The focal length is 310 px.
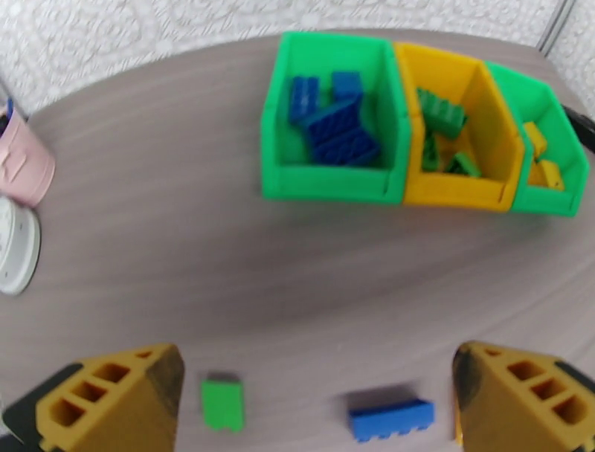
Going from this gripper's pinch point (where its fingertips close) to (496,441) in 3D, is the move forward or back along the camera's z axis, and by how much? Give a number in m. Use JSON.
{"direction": "back", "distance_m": 0.036}

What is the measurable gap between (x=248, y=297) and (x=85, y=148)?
29.8cm

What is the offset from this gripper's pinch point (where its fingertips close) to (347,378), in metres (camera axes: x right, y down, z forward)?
(0.027, 0.083, 0.135)

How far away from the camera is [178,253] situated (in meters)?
0.265

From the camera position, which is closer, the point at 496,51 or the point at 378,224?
the point at 378,224

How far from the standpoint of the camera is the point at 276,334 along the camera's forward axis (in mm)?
239

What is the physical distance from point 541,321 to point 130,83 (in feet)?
2.015

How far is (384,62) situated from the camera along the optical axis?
292 millimetres

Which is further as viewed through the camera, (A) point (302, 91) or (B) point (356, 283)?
(A) point (302, 91)

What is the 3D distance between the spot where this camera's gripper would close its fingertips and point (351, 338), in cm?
16.2

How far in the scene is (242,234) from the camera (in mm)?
276

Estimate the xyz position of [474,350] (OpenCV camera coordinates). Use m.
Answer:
(0.051, 0.042, 0.080)

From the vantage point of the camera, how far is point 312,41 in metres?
0.296

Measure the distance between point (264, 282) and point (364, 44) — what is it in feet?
0.862

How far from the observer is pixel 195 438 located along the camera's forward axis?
19.3cm

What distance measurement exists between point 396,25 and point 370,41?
25.4 centimetres

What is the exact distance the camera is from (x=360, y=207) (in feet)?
0.958

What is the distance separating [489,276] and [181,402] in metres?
0.308

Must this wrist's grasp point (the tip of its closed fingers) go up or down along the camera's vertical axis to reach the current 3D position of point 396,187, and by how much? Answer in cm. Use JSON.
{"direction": "up", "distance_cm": 7.3}

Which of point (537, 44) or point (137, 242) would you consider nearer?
point (137, 242)

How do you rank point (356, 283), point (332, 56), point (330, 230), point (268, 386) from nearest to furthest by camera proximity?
point (268, 386), point (356, 283), point (330, 230), point (332, 56)

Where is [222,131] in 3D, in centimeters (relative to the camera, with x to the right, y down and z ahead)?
(-9.9, -9.4, 32.6)

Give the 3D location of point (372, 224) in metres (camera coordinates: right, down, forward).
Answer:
(0.057, 0.007, 0.285)

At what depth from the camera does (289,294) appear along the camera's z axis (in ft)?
0.836

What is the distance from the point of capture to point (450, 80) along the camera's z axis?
323mm

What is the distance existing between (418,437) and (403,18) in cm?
60.8

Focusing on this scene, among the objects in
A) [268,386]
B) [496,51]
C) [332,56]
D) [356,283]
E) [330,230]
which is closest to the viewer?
[268,386]
